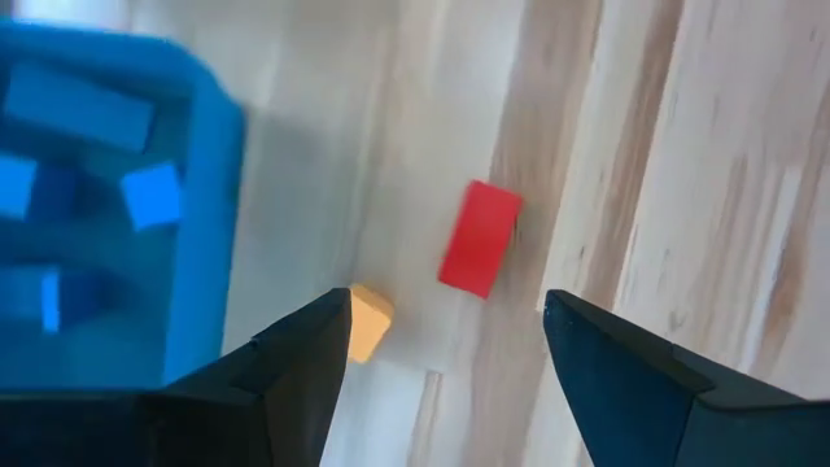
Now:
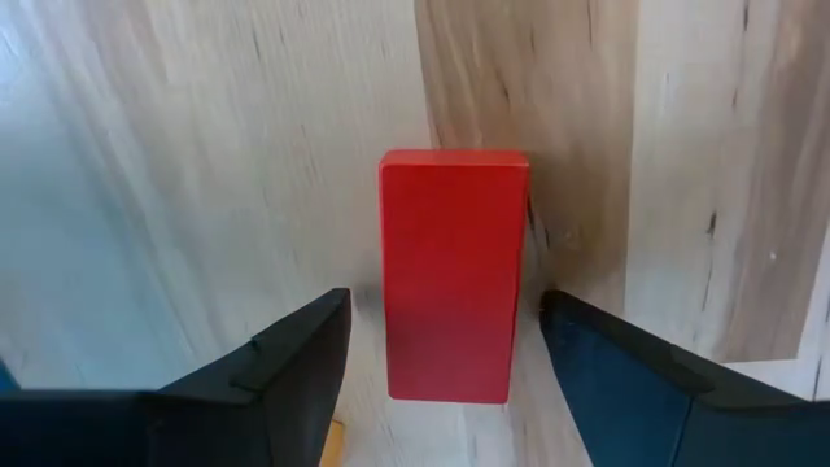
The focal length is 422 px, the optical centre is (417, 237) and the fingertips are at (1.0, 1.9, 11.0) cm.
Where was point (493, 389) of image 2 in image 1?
[483, 286]
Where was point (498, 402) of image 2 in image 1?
[482, 296]
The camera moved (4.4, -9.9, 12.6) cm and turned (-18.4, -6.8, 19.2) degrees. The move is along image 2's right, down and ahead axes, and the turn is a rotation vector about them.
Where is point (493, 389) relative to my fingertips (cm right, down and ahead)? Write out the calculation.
Same point in image 1: (483, 286)
Lens distortion: small
With the camera's turn undone = (483, 286) rotated by (18.4, 6.8, -19.2) degrees = (527, 116)
Shift in y = 116 - 389 = -273 px
Pixels from centre = 116 - 237 = -121 px
Depth = (focal length * move down - pixels from centre * move ahead) / shift = (422 * (-9.9) - (-121) * 12.6) / (-273) = (-4177.8 - (-1524.6)) / (-273) = -2653.2 / (-273) = 9.7 cm
Right of the camera = (x - centre x) * depth / focal length = (493 - 417) * 9.7 / 422 = 1.7 cm
Down from the camera = (y - centre y) * depth / focal length = (389 - 237) * 9.7 / 422 = 3.5 cm
From the fingertips = (right, down, depth) - fingertips = (1.7, 3.5, 9.7) - (1.0, 1.9, 11.0) = (0.7, 1.6, -1.3) cm
Would closing now pinch that exact spot? maybe
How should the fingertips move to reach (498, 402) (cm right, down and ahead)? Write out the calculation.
Same point in image 1: (482, 296)
Lens distortion: small
With the camera's turn undone = (482, 296) rotated by (18.4, 6.8, -19.2) degrees = (529, 127)
Shift in y = 127 - 402 = -275 px
Pixels from centre = 127 - 237 = -110 px
Depth = (focal length * move down - pixels from centre * move ahead) / shift = (422 * (-9.9) - (-110) * 12.6) / (-275) = (-4177.8 - (-1386)) / (-275) = -2791.8 / (-275) = 10.2 cm
Right of the camera = (x - centre x) * depth / focal length = (498 - 417) * 10.2 / 422 = 2.0 cm
Down from the camera = (y - centre y) * depth / focal length = (402 - 237) * 10.2 / 422 = 4.0 cm
From the fingertips = (right, down, depth) - fingertips = (2.0, 4.0, 10.2) - (1.0, 1.9, 11.0) = (1.0, 2.1, -0.8) cm
Would closing now pinch that exact spot? maybe
